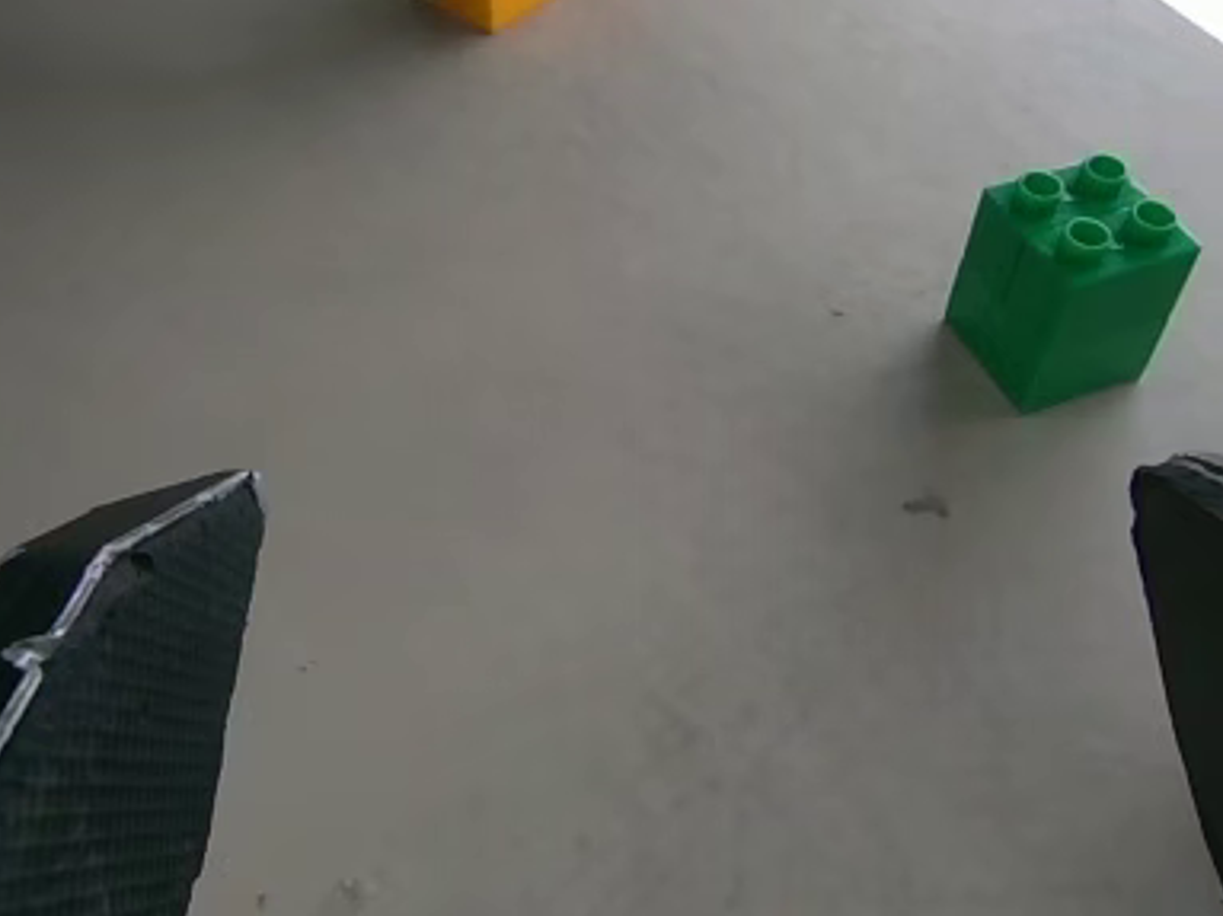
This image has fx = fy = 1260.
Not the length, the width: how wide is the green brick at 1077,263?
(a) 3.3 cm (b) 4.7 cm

(b)

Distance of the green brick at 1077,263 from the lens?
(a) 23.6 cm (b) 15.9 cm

(a)

